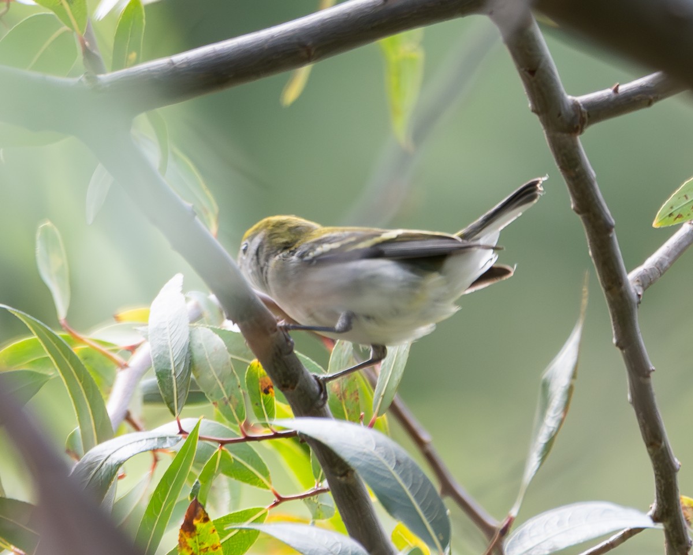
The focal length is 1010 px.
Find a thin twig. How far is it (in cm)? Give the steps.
Position in the image: (439, 465)
Opposite edges: (368, 369), (492, 537)
Size in the image = √((492 - 368)² + (537 - 369)²) = 209 px
Actual size ≈ 6.7 cm
Distance = focal length × actual size / size in the image = 1010 × 6.7 / 209 = 32.4 cm
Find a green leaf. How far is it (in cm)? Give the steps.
Position in the image: (551, 402)
Opposite edges: (516, 514), (585, 280)
Size in the image = √((585 - 516)² + (514 - 280)²) = 244 px
Actual size ≈ 6.6 cm
Distance = focal length × actual size / size in the image = 1010 × 6.6 / 244 = 27.3 cm
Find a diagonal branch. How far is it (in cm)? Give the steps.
Position in the image: (625, 98)
Opposite edges: (582, 112), (675, 82)
Size in the image = √((675 - 582)² + (112 - 82)²) = 98 px
Actual size ≈ 2.6 cm
Distance = focal length × actual size / size in the image = 1010 × 2.6 / 98 = 26.8 cm
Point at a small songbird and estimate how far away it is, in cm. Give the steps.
Position in the image: (375, 273)
Opposite edges: (253, 285), (510, 267)
Size in the image = √((510 - 253)² + (285 - 267)²) = 258 px
Actual size ≈ 9.2 cm
Distance = focal length × actual size / size in the image = 1010 × 9.2 / 258 = 36.0 cm
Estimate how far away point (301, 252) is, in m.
0.36
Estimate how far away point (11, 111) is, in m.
0.23
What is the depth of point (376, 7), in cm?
24.3
